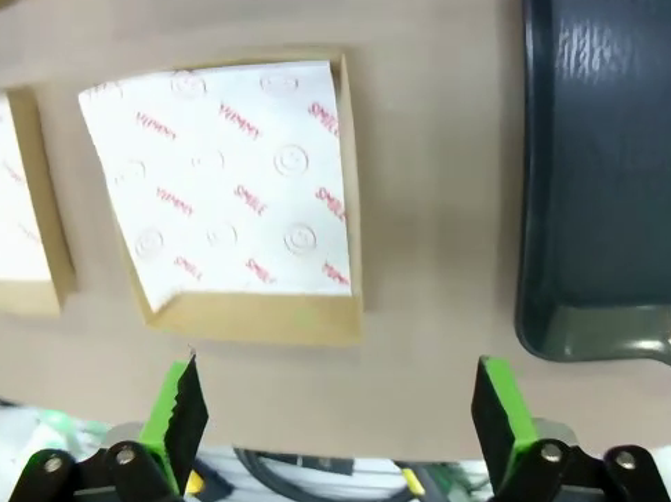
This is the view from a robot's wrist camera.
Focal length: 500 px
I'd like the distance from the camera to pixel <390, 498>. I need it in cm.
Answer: 55.3 cm.
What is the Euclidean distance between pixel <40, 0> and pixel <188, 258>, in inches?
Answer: 7.3 in.
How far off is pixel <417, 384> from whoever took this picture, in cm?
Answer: 30.1 cm.
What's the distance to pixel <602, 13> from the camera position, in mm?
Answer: 191 mm.
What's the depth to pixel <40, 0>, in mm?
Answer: 238 mm.
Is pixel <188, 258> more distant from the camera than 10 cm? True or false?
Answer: True.
